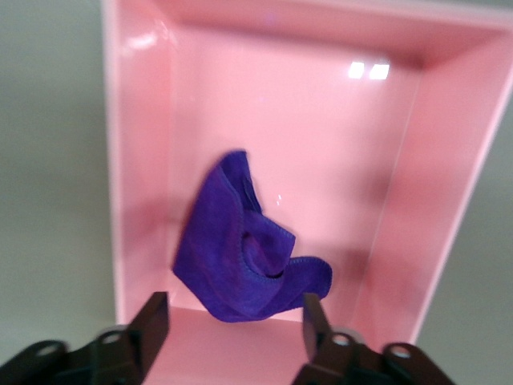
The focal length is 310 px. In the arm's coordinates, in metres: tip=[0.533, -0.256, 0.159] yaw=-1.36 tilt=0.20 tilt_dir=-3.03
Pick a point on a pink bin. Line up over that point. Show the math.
Pink bin: at (385, 265)
Where the gripper would land: (248, 209)
Gap right in the image: about 0.133 m
Gap up in the image: about -0.055 m
Image right, in the arm's axes = (cos(yaw), sin(yaw)) = (cos(-1.36), sin(-1.36)) = (0.209, -0.978)
Image up, in the arm's axes = (-sin(yaw), cos(yaw)) = (0.978, 0.209)
Move = gap right * image right + gap up * image up = 0.133 * (0.209, -0.978) + (-0.055) * (0.978, 0.209) = (-0.026, -0.142) m
Goal = tip + move = (0.533, -0.256) + (-0.026, -0.142) = (0.507, -0.398) m
Length of the move = sqrt((-0.026)^2 + (-0.142)^2) = 0.144 m
Lined up to begin with (within 0.02 m)? 0.144 >= 0.02, so no
